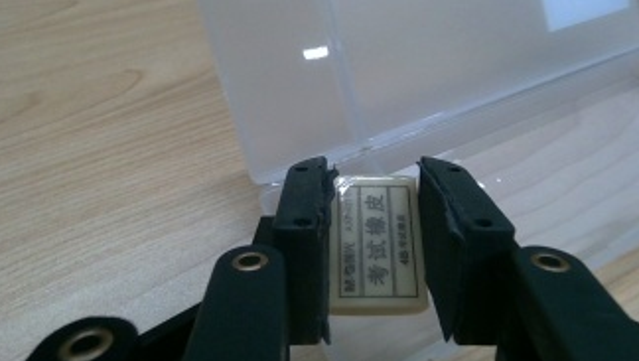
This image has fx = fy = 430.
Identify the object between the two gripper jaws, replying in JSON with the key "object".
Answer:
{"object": "eraser"}
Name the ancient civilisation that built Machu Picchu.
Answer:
Machu Picchu was built by the Inca civilisation.
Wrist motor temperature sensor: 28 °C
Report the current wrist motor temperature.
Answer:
28 °C
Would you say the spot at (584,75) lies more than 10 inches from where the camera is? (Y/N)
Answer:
N.
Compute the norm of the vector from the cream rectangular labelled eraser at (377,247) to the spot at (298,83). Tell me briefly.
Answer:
About 2.7 inches apart.
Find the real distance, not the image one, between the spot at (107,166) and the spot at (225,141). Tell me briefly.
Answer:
~1.8 inches
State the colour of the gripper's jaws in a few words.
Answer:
Black
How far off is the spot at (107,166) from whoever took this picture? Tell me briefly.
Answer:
Close to 6.5 inches.
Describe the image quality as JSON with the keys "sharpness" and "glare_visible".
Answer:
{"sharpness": "slightly soft", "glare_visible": true}
